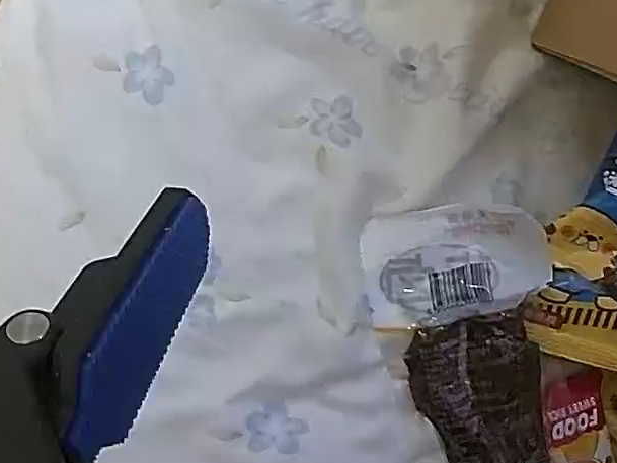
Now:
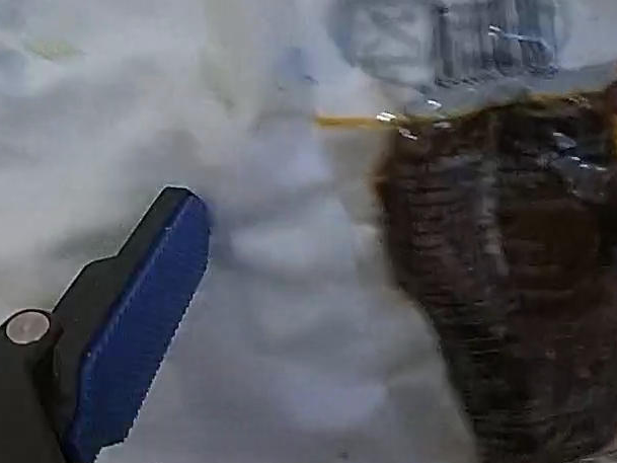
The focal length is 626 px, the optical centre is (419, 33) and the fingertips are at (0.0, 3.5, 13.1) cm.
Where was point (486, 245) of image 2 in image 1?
[463, 384]
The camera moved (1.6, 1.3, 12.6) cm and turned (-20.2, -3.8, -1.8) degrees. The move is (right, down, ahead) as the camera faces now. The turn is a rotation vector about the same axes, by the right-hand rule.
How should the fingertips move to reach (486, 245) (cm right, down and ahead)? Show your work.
In image 1: (463, 384)
Lens distortion: too large to triangulate
Depth by eye ≈ 11.1 cm
Right of the camera = (x - centre x) * depth / focal length = (486 - 419) * 11.1 / 626 = 1.2 cm
Down from the camera = (y - centre y) * depth / focal length = (245 - 33) * 11.1 / 626 = 3.8 cm
From the fingertips = (right, down, depth) - fingertips = (1.2, 3.8, 11.1) - (0.0, 3.5, 13.1) = (1.2, 0.3, -2.0) cm
Is that point where the fingertips would close? yes
